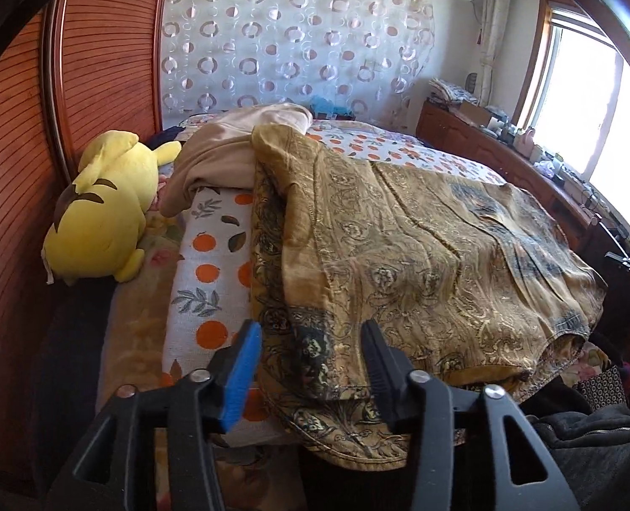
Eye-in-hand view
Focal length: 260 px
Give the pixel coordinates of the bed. (207, 250)
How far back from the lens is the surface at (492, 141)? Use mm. 1327 mm
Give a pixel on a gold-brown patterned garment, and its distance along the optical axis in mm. (422, 250), 192 mm
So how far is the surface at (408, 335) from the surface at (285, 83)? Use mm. 2060 mm
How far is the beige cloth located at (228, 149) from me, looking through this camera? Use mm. 271 mm
